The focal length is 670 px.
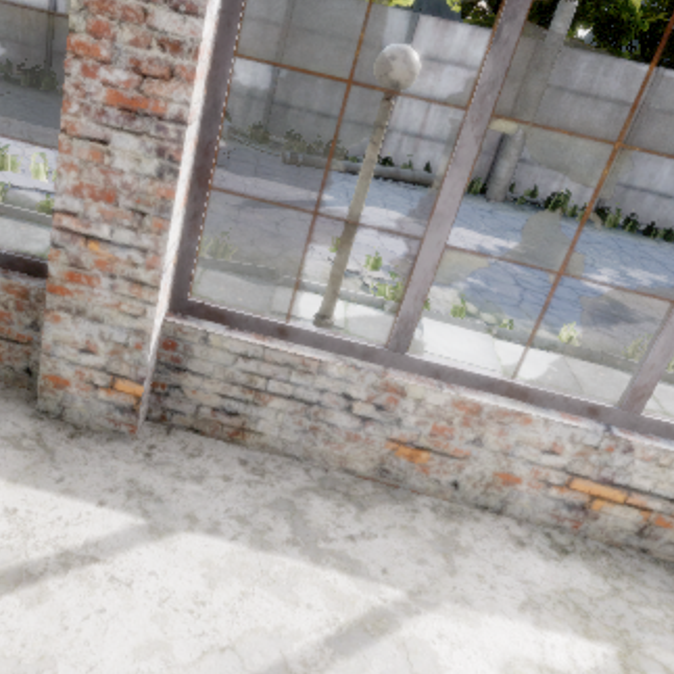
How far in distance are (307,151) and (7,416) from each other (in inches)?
562

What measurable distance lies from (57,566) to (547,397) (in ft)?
8.78

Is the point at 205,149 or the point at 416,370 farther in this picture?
the point at 416,370

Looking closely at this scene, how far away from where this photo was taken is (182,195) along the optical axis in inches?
128

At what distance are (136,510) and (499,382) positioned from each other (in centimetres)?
206

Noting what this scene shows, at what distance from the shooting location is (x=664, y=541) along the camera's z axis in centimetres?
418

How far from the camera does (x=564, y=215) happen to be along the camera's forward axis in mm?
17517

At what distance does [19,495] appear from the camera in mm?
3141

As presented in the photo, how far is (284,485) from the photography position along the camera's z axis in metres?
3.80

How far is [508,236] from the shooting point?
1443cm

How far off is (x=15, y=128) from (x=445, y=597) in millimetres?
12854

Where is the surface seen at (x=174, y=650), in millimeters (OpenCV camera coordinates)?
(-679, 1265, 2727)

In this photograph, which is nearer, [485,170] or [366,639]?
[366,639]

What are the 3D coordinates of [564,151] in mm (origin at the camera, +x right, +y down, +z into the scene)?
(5577, -4746, 17596)

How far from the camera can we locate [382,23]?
1622cm

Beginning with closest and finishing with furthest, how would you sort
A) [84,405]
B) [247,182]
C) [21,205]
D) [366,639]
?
[366,639] → [84,405] → [21,205] → [247,182]

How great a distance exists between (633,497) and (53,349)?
10.9 ft

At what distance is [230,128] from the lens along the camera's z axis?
15984 millimetres

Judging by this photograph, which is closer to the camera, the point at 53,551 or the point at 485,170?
the point at 53,551

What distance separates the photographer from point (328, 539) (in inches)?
139

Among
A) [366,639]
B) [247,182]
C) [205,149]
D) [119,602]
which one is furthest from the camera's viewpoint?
[247,182]

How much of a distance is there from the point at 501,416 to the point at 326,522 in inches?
43.8

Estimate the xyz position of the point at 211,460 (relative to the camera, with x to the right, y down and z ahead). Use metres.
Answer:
(-0.74, 0.69, 3.80)
